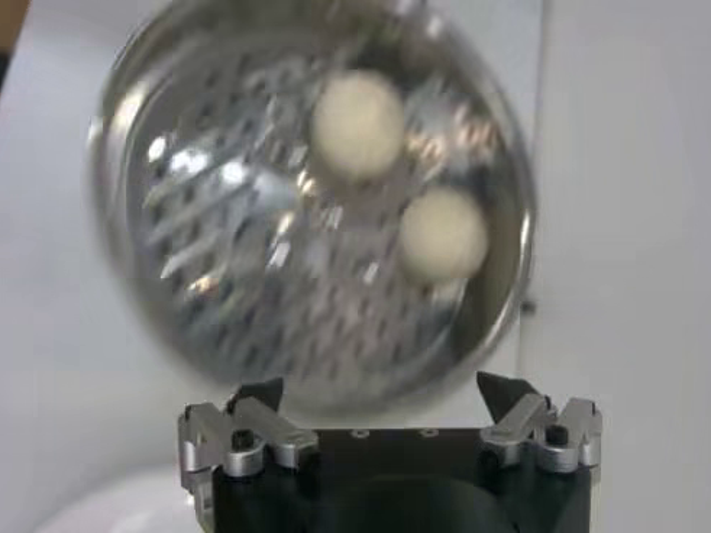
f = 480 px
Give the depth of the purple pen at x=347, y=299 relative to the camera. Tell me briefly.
I'd need a view that shows the purple pen, and this one doesn't.
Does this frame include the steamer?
yes
